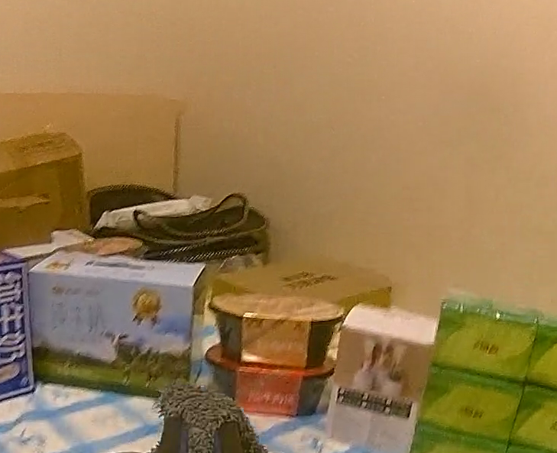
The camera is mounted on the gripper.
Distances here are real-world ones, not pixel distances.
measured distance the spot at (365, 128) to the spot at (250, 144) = 42.1 centimeters
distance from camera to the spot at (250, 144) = 176.8 centimeters
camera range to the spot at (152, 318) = 86.3 centimeters
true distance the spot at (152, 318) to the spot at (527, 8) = 105.1 centimeters
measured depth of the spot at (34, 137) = 146.1 centimeters
